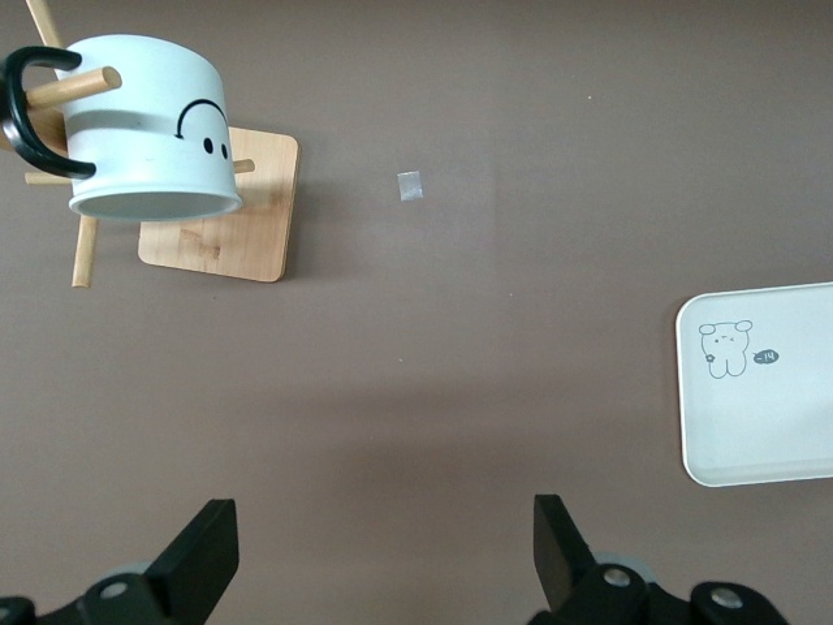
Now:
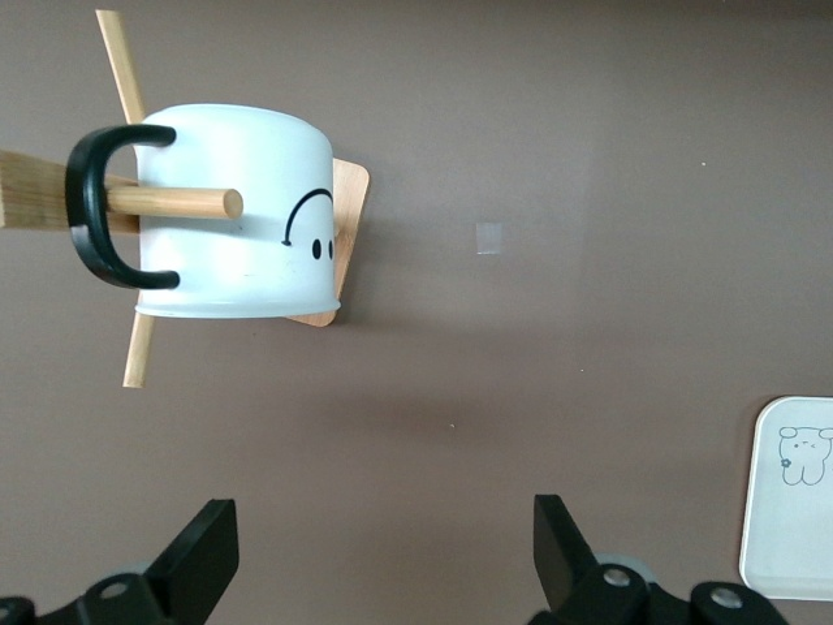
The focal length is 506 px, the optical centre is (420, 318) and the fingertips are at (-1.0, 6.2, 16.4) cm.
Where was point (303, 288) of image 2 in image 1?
[199, 173]
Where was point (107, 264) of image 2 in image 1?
[37, 152]
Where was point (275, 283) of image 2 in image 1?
[173, 166]
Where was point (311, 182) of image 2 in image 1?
[198, 93]
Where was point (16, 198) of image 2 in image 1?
out of view
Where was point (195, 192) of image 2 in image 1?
[85, 75]
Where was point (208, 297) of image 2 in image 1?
[120, 178]
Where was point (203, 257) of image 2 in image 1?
[112, 147]
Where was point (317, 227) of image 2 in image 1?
[207, 129]
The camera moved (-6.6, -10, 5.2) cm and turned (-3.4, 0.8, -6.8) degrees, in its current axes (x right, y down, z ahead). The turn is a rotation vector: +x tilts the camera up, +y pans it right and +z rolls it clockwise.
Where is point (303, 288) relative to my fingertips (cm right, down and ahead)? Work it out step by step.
Same point in image 1: (199, 173)
Lens distortion: small
Without the rotation = (199, 173) rotated by (3.4, -0.8, 6.8) degrees = (207, 112)
Shift in y = 112 - 288 = -176 px
Pixels from centre = 112 - 318 = -206 px
Depth = (focal length × move down - pixels from centre × move ahead) / shift = (506 × (-10) - (-206) × 5.2) / (-176) = (-5060 - (-1071.2)) / (-176) = -3988.8 / (-176) = 22.7 cm
Right of the camera = (x - centre x) × depth / focal length = (303 - 420) × 22.7 / 506 = -5.2 cm
Down from the camera = (y - centre y) × depth / focal length = (288 - 318) × 22.7 / 506 = -1.3 cm
Offset = (right, down, depth) - fingertips = (-5.2, -1.3, 22.7) - (-1.0, 6.2, 16.4) = (-4.2, -7.5, 6.3) cm
Would closing now pinch that exact spot? no
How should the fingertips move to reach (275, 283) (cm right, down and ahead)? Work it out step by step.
Same point in image 1: (173, 166)
Lens distortion: small
Without the rotation = (173, 166) rotated by (3.4, -0.8, 6.8) degrees = (181, 102)
Shift in y = 102 - 283 = -181 px
Pixels from centre = 102 - 318 = -216 px
Depth = (focal length × move down - pixels from centre × move ahead) / shift = (506 × (-10) - (-216) × 5.2) / (-181) = (-5060 - (-1123.2)) / (-181) = -3936.8 / (-181) = 21.8 cm
Right of the camera = (x - centre x) × depth / focal length = (275 - 420) × 21.8 / 506 = -6.2 cm
Down from the camera = (y - centre y) × depth / focal length = (283 - 318) × 21.8 / 506 = -1.5 cm
Offset = (right, down, depth) - fingertips = (-6.2, -1.5, 21.8) - (-1.0, 6.2, 16.4) = (-5.2, -7.7, 5.4) cm
Would closing now pinch that exact spot? no
